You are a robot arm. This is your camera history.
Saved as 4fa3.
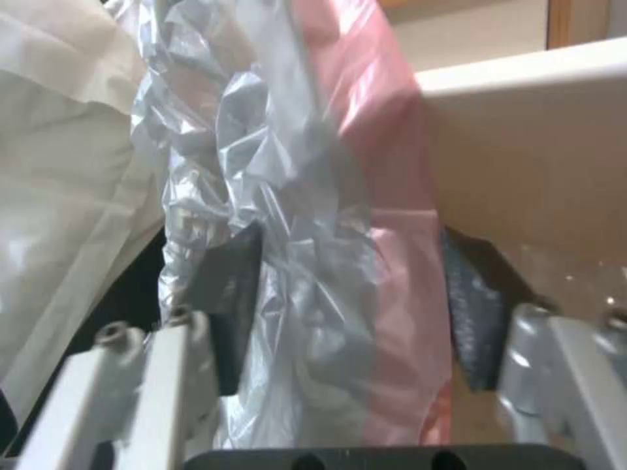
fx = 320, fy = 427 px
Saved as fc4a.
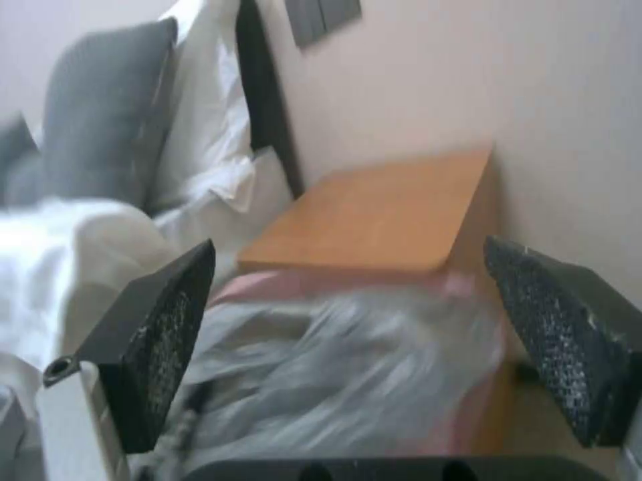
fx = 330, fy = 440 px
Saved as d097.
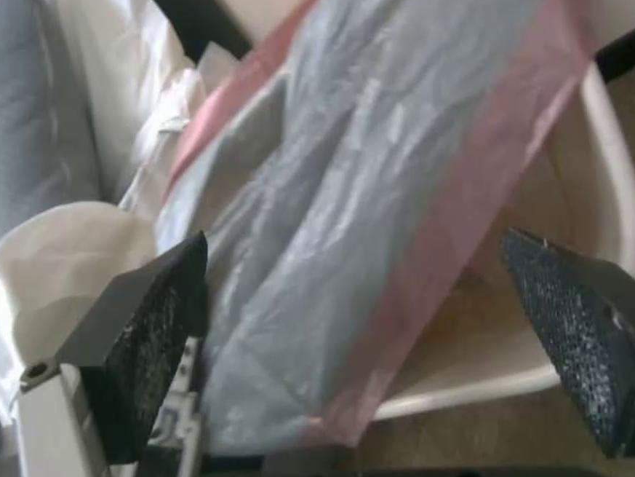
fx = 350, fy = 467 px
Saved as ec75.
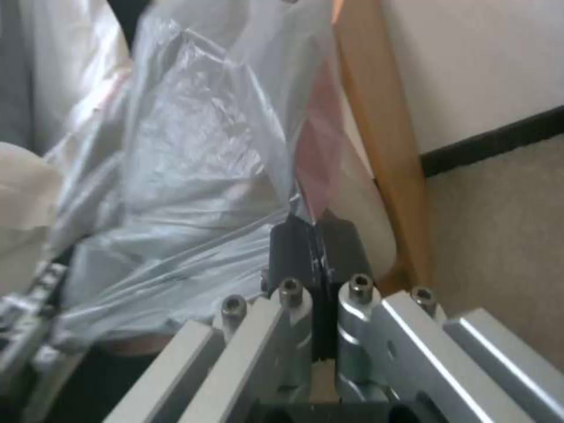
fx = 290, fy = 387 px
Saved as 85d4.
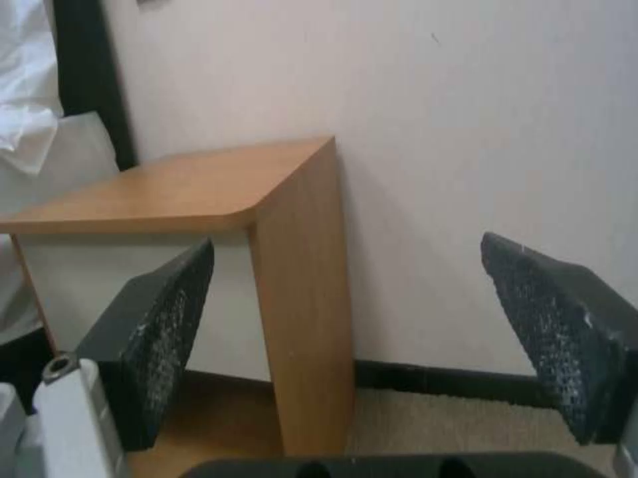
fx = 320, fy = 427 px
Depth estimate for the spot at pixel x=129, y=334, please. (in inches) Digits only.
3.1
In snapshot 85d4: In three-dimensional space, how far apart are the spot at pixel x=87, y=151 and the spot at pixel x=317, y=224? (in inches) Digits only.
19.1
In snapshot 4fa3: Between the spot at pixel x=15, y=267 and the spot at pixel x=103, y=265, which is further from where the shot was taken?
spot at pixel x=103, y=265
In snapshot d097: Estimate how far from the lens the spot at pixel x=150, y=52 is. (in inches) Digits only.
24.6
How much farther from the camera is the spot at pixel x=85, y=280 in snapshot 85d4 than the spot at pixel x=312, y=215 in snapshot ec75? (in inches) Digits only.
11.4
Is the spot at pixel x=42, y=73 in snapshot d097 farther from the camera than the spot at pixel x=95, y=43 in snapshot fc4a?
Nope.
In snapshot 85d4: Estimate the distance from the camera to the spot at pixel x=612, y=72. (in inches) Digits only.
18.6
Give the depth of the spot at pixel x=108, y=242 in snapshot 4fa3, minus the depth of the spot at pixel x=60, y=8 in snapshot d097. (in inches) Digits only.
-10.2
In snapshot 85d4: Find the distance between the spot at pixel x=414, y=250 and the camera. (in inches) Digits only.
25.1
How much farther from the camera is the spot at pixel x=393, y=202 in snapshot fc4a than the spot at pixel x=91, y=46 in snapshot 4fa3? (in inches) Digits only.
10.4
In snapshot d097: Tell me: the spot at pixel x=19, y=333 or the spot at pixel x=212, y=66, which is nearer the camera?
spot at pixel x=19, y=333
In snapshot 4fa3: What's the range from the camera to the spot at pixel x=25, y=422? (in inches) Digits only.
11.5
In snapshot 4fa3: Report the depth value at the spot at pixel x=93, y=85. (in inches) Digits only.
12.7
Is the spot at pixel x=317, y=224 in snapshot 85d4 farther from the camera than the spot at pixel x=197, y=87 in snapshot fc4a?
Nope.
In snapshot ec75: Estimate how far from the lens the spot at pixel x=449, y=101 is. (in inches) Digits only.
25.1
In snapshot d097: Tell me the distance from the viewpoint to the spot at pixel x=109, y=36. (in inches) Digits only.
24.0
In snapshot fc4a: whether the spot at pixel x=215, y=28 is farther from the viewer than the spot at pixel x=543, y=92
Yep.
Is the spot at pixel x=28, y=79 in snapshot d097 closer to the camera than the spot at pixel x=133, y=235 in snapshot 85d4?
Nope.
